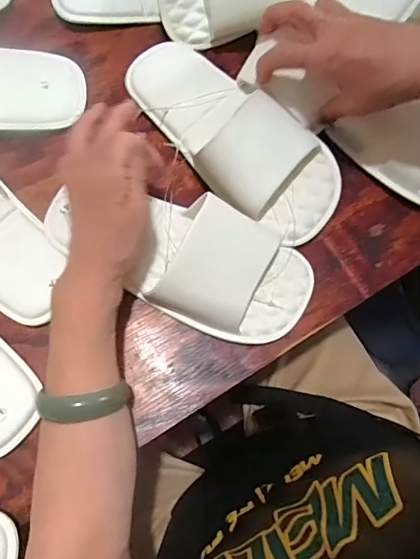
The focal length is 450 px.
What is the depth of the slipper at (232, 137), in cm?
40.4
